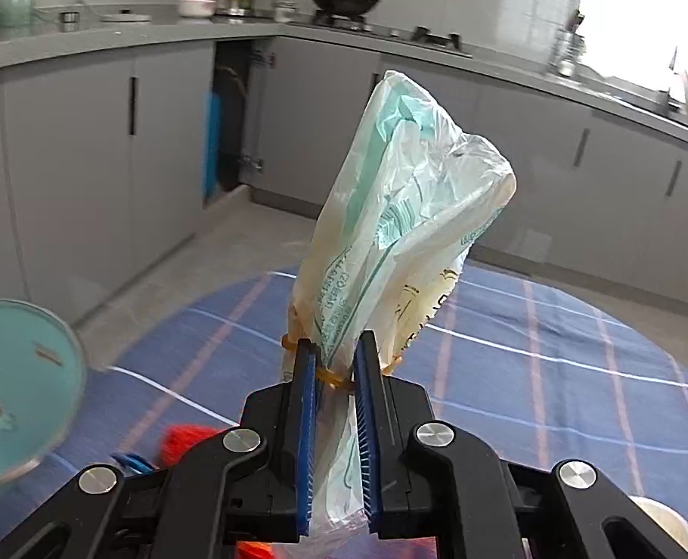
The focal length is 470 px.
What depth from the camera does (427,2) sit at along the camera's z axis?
1.891m

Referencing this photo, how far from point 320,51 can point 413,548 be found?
1.719 m

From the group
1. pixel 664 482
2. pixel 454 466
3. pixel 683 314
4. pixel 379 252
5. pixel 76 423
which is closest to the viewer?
pixel 454 466

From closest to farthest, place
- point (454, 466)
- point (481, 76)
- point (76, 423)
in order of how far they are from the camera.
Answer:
point (454, 466), point (76, 423), point (481, 76)

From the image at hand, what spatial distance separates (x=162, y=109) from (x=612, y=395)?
121.8cm

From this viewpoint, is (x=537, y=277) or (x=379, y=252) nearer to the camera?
(x=379, y=252)

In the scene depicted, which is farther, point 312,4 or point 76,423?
point 312,4

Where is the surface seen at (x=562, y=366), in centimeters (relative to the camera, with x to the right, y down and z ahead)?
(21.1, 8.8, 41.3)

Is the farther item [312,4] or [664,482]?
[312,4]

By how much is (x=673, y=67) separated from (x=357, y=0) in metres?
1.439

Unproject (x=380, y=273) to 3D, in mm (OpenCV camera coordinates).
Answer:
(9, -2, 120)

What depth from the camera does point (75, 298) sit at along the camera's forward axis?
41.30 inches

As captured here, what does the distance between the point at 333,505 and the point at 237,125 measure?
6.307ft

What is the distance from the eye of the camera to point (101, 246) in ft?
3.587

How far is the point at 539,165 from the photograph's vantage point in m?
1.624

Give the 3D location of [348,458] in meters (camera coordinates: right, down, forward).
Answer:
(0.001, 0.048, 0.120)

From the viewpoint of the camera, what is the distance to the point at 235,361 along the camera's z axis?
35.0 cm

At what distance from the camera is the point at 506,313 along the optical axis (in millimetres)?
471

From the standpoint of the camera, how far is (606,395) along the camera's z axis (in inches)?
15.04

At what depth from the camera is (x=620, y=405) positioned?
0.370 metres

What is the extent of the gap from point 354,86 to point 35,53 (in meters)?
1.227

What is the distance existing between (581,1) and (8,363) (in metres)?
2.408

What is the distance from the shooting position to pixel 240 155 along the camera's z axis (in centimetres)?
191.8
